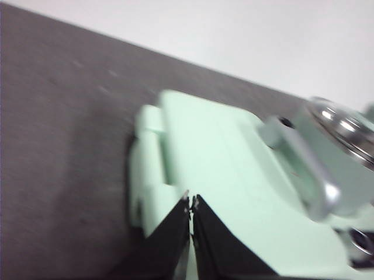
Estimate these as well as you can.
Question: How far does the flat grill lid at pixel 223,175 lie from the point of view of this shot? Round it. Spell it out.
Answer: twenty-six centimetres

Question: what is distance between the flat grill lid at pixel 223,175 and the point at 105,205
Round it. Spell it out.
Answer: thirteen centimetres

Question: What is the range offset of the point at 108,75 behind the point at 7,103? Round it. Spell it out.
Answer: sixteen centimetres

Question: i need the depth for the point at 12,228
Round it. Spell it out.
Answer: twenty-three centimetres

